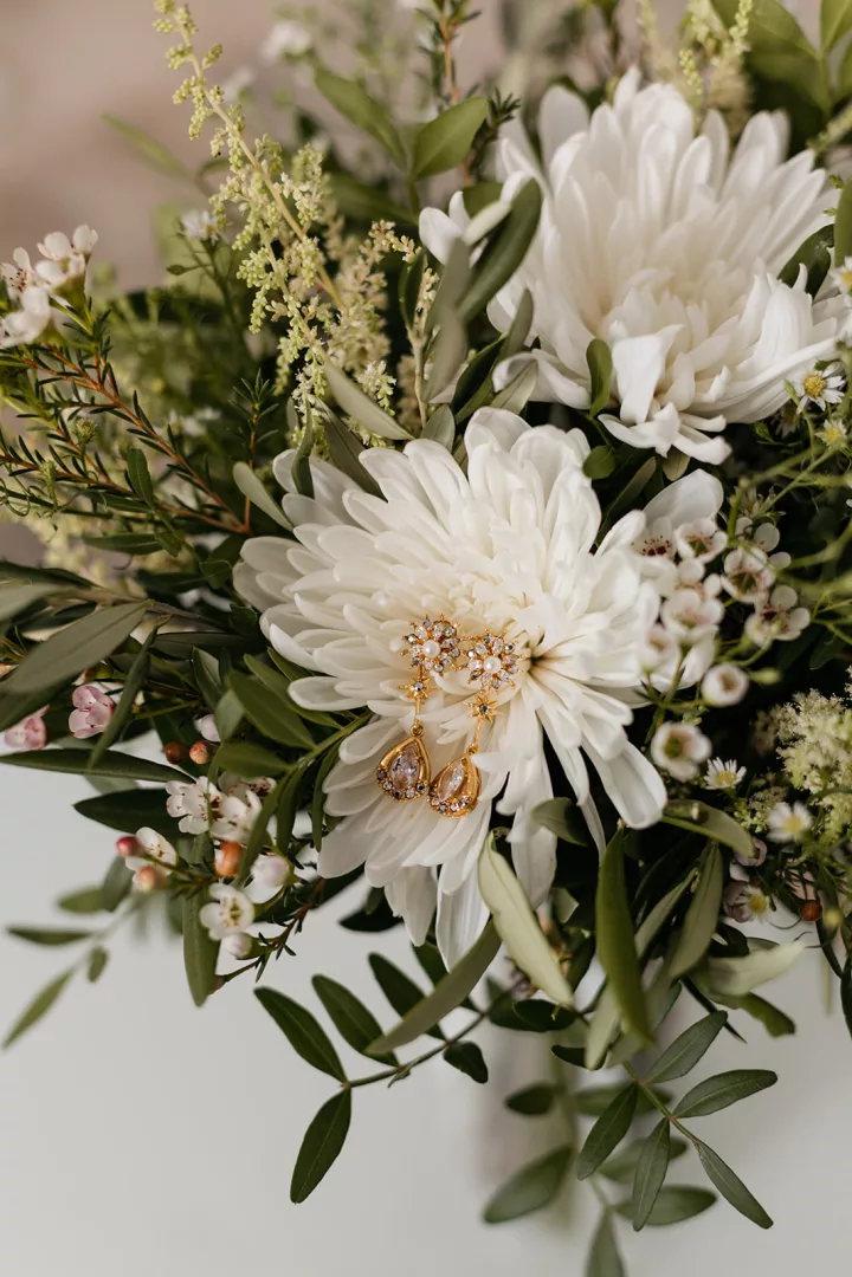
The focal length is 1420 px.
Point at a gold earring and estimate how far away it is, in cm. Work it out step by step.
Pixel: (412, 750)
Edges: (398, 801), (440, 616)
Size in the image = √((440 − 398)² + (801 − 616)²) = 190 px
Actual size ≈ 3.9 cm
Depth = focal length × actual size ÷ size in the image = 1420 × 3.9 ÷ 190 = 29.1 cm
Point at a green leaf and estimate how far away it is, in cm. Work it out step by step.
Pixel: (618, 938)
Edges: (611, 841), (641, 1037)
Size in the image = √((641 − 611)² + (1037 − 841)²) = 198 px
Actual size ≈ 3.6 cm
Depth = focal length × actual size ÷ size in the image = 1420 × 3.6 ÷ 198 = 25.8 cm
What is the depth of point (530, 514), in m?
0.27
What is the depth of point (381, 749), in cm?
29.1
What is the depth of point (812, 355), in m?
0.28
